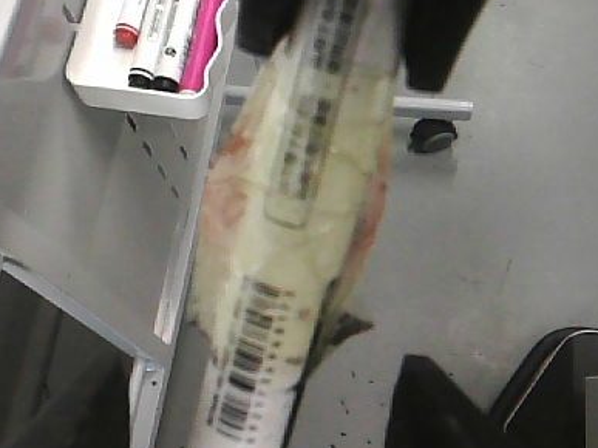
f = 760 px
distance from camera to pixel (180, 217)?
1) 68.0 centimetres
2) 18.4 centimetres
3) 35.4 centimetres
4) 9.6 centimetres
1)
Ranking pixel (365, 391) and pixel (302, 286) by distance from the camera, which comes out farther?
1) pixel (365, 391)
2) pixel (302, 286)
1)
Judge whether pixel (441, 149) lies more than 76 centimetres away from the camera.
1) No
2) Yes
2)
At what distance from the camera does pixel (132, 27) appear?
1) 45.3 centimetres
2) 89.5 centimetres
1)
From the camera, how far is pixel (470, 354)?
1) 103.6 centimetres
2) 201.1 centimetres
1)
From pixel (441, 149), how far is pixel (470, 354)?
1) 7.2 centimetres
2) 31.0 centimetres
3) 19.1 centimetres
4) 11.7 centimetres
2)
